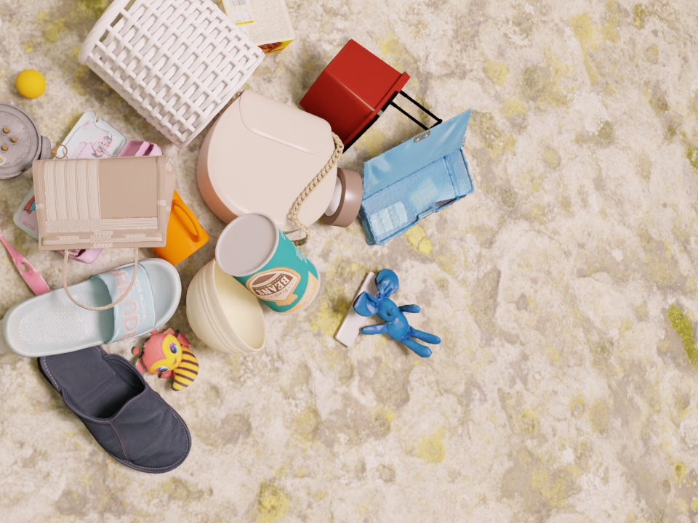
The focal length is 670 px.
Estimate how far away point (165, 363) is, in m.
0.954
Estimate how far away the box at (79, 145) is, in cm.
93.8
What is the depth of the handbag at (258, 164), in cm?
102.7
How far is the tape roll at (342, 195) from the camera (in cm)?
107.3
